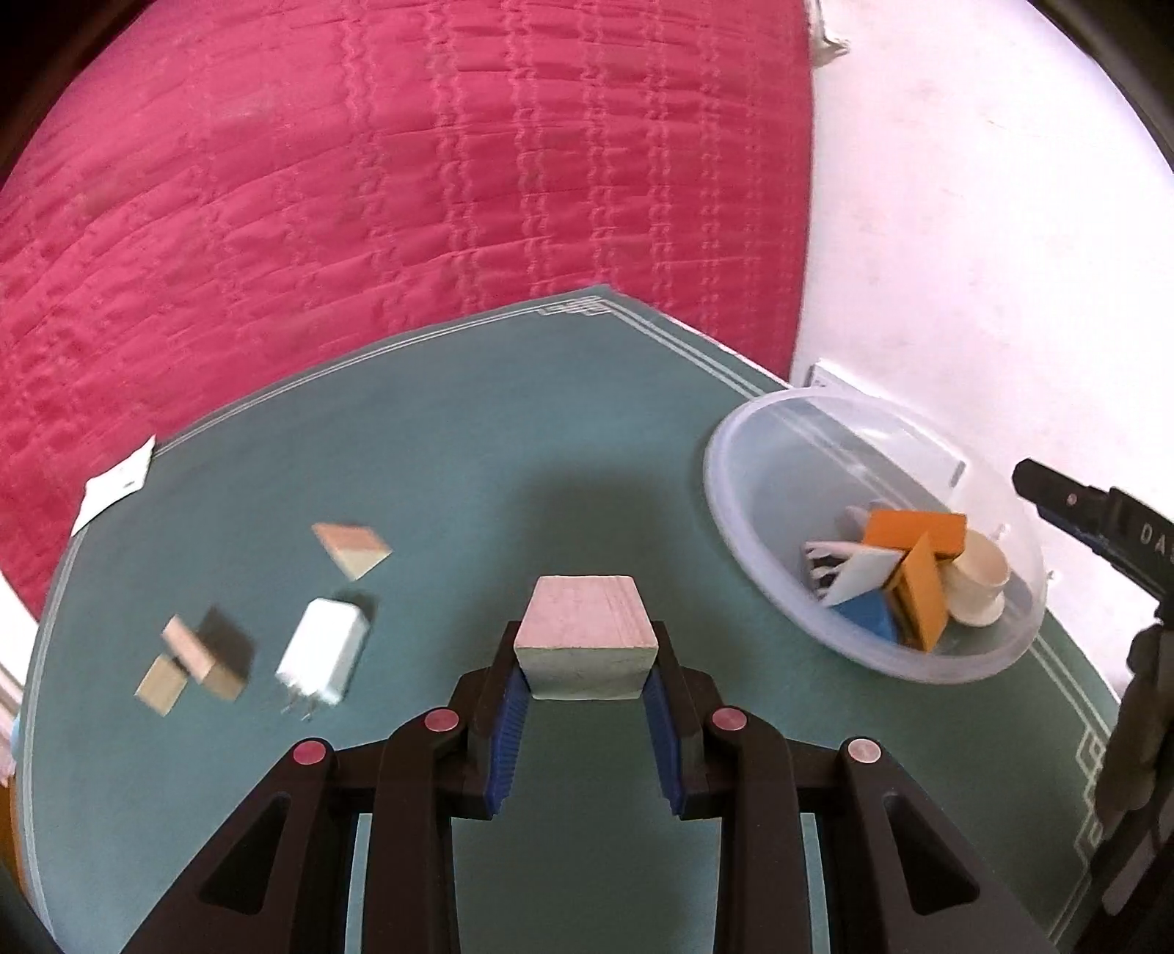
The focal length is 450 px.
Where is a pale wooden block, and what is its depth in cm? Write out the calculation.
Position in the image: (585, 630)
Edge pixels: (515, 638), (656, 638)
Size in the image = 656 - 515 = 141 px
True size ≈ 3.2 cm
Distance from the camera = focal length · true size / size in the image = 450 · 3.2 / 141 = 10.2 cm
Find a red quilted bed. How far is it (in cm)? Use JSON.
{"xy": [366, 183], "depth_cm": 37.2}
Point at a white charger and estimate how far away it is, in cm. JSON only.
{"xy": [322, 649], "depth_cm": 17.0}
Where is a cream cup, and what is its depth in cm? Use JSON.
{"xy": [976, 579], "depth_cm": 16.9}
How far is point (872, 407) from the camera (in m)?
0.28
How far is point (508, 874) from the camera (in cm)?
12.5
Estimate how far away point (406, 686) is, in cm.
18.1
